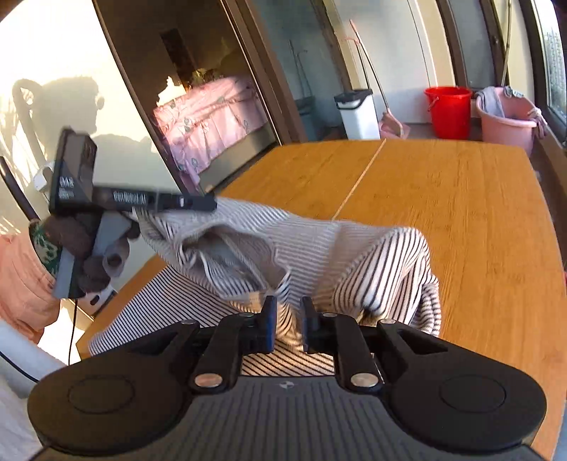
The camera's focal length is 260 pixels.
1. what is distance of point (180, 116) to the camera
Measure in inches. Reply in plain English.
The z-distance from the camera to point (180, 116) is 54.7 inches.
2. Measure the table at (478, 213) to point (263, 40), straight line. Measure in inches. Reply in plain English.
The Euclidean distance from the table at (478, 213) to point (263, 40) measures 53.7 inches.
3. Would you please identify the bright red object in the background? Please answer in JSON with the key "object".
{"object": "bucket"}
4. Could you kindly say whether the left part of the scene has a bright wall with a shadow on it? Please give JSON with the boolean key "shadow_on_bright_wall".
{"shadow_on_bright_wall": true}
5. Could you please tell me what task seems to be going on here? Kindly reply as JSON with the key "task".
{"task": "handling or folding a striped cloth on a table"}
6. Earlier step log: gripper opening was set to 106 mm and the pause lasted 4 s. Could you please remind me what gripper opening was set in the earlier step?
The gripper opening was set to 106 mm.
